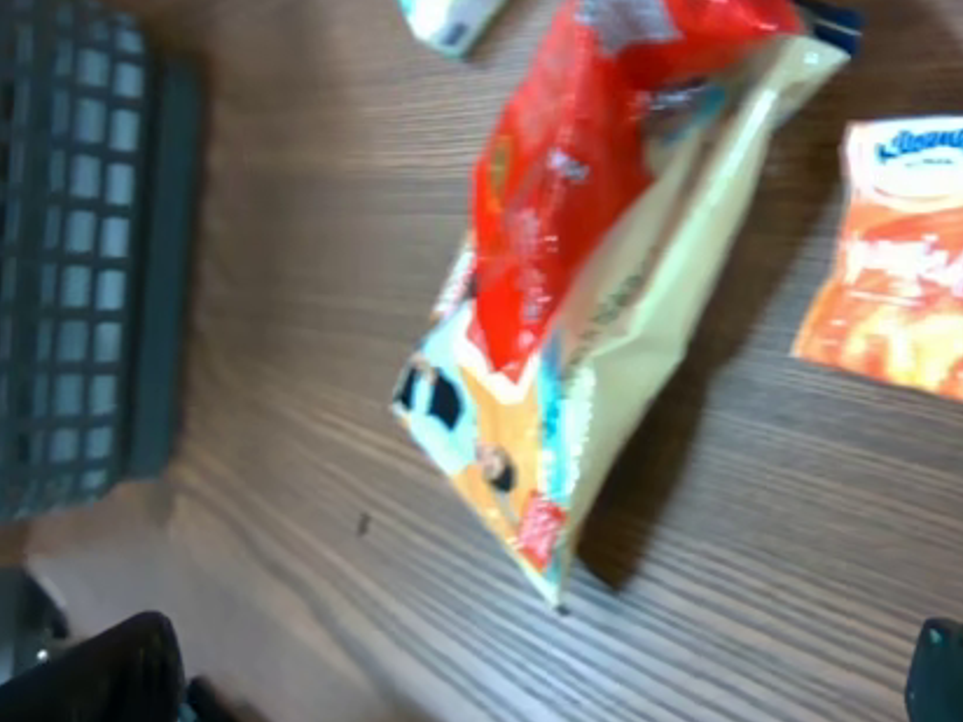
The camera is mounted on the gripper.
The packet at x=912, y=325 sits 15.0 cm from the gripper's fingertips.
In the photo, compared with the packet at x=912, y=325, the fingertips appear lower.
